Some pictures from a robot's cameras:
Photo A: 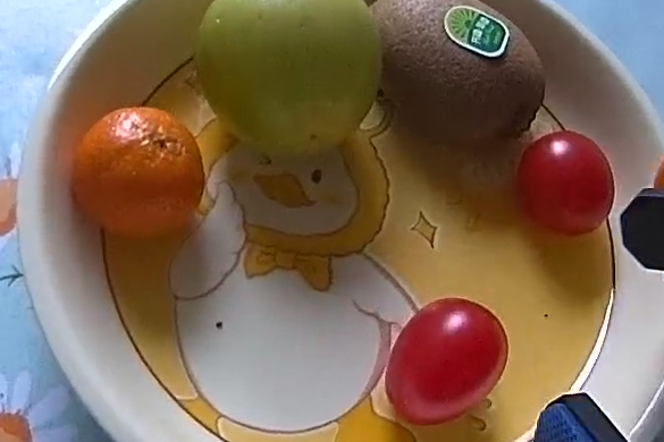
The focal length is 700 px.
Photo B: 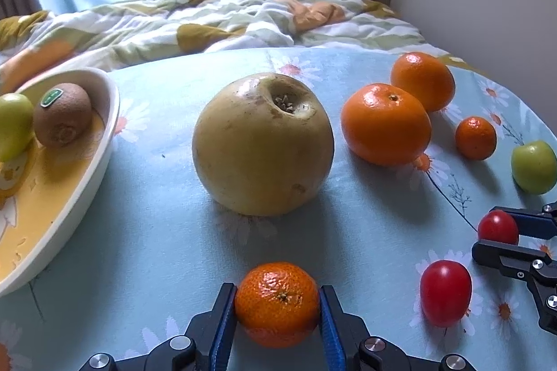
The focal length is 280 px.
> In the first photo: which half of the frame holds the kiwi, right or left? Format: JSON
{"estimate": "right"}
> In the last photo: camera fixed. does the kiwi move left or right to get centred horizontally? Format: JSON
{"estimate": "right"}
